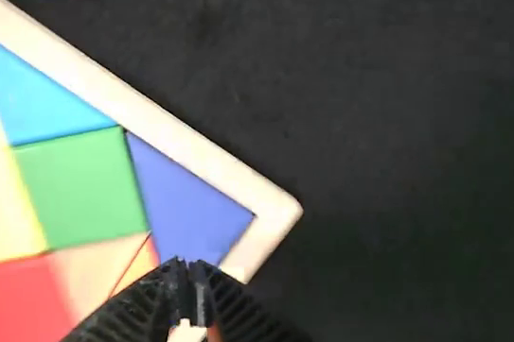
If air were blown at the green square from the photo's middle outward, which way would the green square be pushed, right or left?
Left
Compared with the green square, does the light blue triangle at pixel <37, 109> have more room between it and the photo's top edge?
No
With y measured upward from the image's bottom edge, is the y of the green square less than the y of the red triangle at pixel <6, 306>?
No
